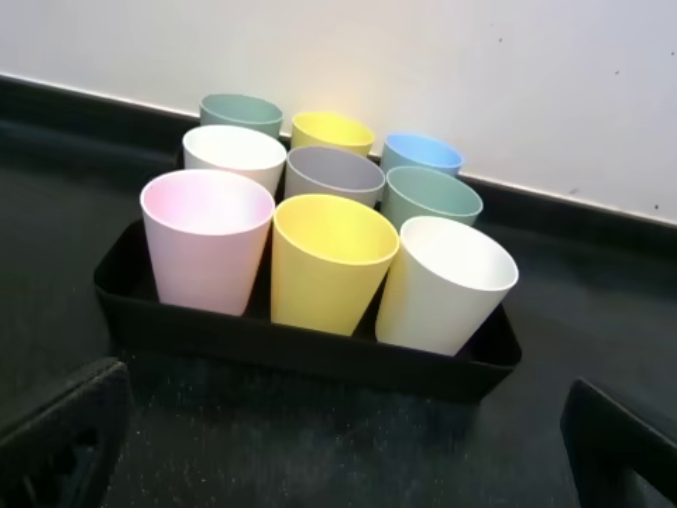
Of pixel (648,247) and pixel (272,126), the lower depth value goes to pixel (272,126).
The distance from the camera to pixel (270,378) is 28.8cm.
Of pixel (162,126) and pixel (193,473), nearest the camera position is pixel (193,473).
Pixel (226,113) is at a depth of 46.9cm.
